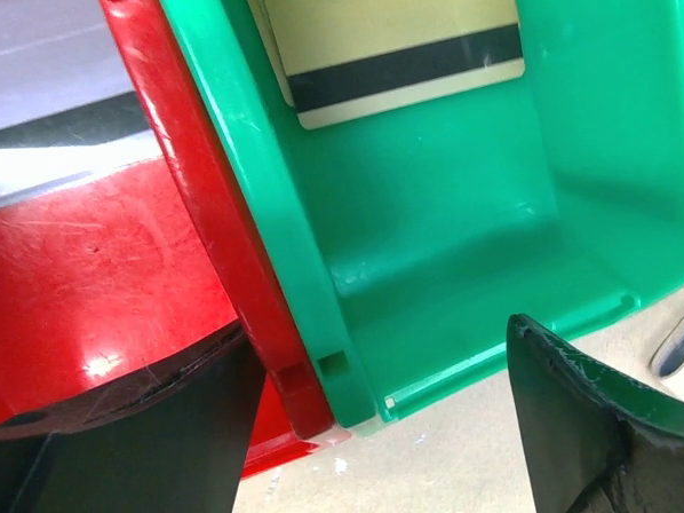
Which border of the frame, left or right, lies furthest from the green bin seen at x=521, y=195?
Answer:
left
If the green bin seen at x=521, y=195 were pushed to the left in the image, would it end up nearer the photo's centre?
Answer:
yes
